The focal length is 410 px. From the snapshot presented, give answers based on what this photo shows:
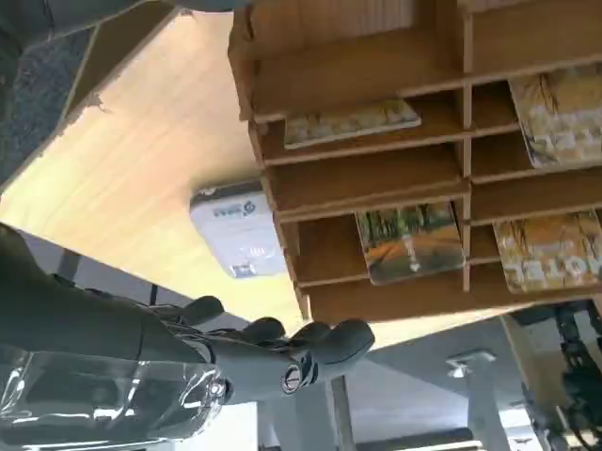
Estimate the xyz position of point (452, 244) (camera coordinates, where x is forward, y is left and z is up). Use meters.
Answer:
(0.236, -0.085, -0.011)

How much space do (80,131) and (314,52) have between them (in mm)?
183

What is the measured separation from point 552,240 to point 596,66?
0.293ft

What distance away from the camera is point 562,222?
0.766ft

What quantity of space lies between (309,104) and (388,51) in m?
0.054

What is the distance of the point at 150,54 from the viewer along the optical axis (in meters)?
0.247

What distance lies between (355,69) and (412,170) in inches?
2.44

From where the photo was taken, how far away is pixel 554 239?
0.762 feet

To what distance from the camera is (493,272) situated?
0.848 feet

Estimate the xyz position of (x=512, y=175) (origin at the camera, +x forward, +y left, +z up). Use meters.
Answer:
(0.213, -0.107, 0.026)

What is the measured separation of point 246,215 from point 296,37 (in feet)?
0.514

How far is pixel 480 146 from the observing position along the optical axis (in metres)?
0.226

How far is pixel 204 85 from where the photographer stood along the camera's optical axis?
270 millimetres

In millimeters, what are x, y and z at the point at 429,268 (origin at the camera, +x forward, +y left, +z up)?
(238, -73, -25)

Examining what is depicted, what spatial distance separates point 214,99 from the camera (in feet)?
0.917

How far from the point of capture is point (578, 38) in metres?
0.192

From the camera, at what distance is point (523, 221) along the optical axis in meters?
0.237

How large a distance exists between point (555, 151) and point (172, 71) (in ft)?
0.722
